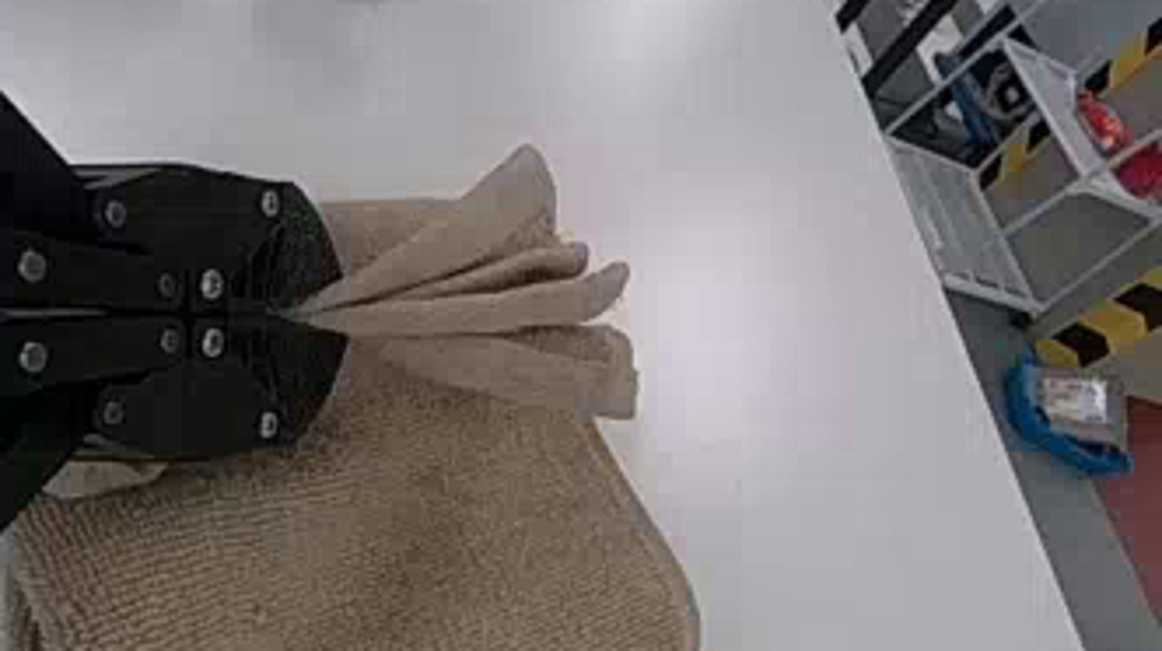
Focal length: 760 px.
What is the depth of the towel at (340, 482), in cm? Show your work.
True size: about 17.9 cm
Edges: (13, 552), (591, 429)
Size in pixels = sqrt((591 - 13)^2 + (552 - 429)^2) = 591 px
Depth = focal length * true size / size in pixels = 760 * 17.9 / 591 = 23.0 cm
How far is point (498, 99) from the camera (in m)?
0.411
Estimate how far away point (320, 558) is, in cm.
22.6
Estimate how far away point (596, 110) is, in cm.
44.5
